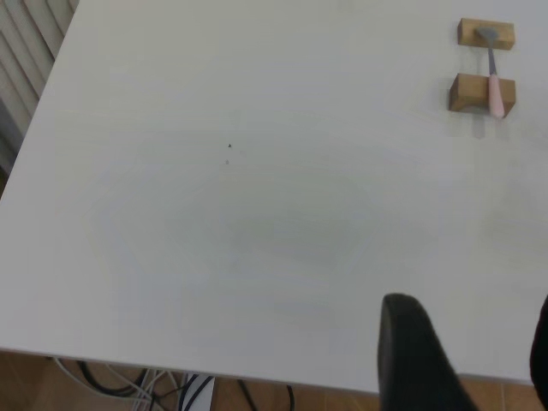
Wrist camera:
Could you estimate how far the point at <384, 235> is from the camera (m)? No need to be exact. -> 0.51 m
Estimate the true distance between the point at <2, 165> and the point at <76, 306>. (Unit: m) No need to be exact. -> 0.87 m
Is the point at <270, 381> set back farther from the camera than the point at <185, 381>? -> no
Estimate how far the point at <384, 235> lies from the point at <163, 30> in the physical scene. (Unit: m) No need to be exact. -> 0.36 m
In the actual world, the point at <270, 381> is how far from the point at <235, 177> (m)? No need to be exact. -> 0.21 m
